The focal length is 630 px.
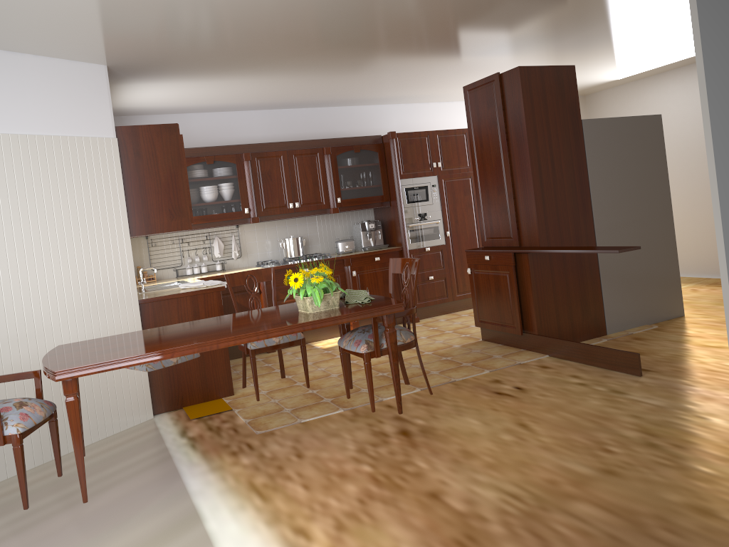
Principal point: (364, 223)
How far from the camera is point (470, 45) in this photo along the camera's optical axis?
502 centimetres

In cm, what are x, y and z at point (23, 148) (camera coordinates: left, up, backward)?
(204, 45, -378)

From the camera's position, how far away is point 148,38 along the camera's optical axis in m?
3.84

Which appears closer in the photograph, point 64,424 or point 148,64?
point 64,424

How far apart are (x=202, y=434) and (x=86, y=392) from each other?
2.62ft

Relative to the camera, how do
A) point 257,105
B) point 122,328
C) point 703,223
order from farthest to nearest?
point 703,223, point 257,105, point 122,328

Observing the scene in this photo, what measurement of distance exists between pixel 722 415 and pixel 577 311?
5.97 feet

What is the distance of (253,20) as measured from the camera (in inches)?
148

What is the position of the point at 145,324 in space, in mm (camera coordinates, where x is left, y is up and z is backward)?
(1535, -710, -4414)

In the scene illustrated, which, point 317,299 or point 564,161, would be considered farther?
point 564,161

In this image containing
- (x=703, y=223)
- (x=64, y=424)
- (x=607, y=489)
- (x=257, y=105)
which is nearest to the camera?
(x=607, y=489)

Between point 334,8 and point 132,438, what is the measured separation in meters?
2.93

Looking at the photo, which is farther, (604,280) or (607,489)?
(604,280)

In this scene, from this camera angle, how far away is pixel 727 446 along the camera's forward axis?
110 inches

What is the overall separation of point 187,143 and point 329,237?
1807mm

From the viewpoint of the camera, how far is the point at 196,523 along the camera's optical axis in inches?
106

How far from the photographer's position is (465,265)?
277 inches

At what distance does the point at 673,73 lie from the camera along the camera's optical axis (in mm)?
7377

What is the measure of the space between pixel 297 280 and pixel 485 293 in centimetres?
249

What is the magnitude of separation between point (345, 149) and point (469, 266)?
199 centimetres

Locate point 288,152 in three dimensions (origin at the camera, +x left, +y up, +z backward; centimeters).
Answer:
(76, 72, -634)

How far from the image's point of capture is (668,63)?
22.8 ft

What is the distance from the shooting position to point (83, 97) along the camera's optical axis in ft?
13.6
